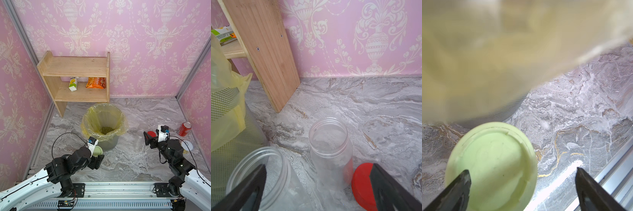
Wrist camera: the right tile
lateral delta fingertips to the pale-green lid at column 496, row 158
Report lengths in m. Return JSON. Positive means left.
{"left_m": 0.027}

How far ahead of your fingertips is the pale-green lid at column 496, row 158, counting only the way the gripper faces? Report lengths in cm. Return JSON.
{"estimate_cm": 2.9}

